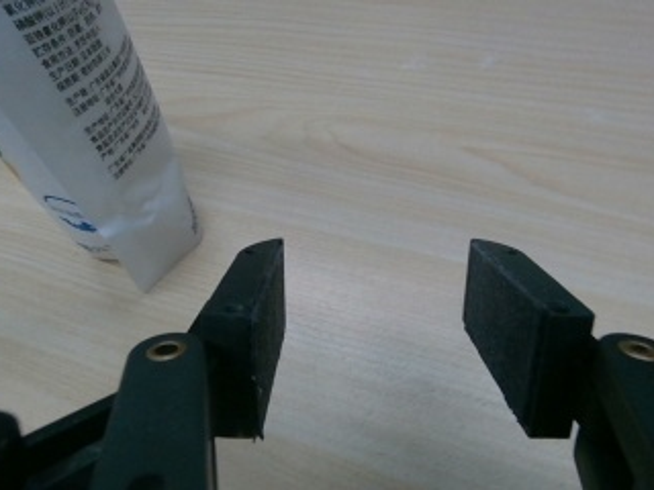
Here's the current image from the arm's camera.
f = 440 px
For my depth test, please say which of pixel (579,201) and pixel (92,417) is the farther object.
pixel (579,201)

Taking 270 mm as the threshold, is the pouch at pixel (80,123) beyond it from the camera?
no

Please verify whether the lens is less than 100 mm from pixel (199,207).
no

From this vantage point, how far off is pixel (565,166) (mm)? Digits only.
196

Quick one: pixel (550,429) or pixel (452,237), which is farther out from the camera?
pixel (452,237)

